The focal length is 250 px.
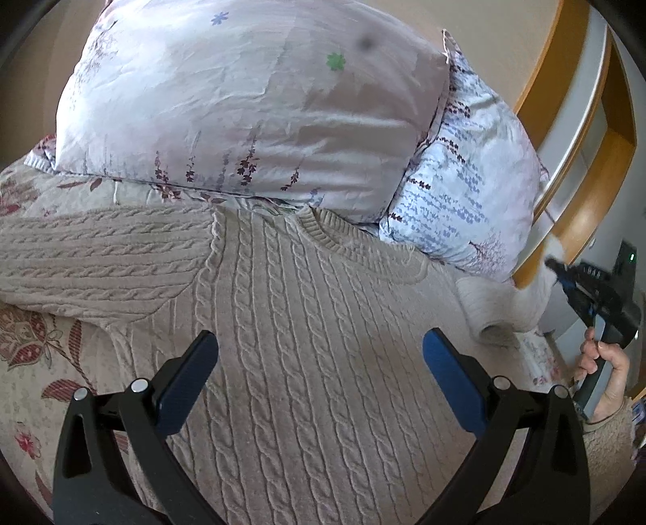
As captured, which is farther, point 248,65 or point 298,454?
point 248,65

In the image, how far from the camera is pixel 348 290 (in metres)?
0.25

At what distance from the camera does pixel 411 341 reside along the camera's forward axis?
22.9 centimetres

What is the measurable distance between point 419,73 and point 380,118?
99mm

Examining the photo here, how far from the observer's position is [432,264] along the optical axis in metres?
0.38

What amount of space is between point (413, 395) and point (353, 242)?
0.21 metres

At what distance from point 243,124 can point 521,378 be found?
51.6 cm

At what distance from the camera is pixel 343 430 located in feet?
0.46

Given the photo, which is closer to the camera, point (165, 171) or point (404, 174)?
point (165, 171)

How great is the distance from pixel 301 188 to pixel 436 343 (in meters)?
0.25

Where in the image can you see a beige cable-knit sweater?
(307, 343)

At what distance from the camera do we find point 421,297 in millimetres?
300

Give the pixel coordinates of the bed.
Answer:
(36, 364)

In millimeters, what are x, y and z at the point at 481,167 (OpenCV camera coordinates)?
(280, -168, 347)

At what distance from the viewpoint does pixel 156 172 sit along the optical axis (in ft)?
0.72

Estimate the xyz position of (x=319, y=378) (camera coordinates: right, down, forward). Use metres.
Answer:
(-0.001, 0.081, 0.163)

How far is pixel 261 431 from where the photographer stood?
12.0 cm

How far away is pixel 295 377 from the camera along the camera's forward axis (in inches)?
6.18
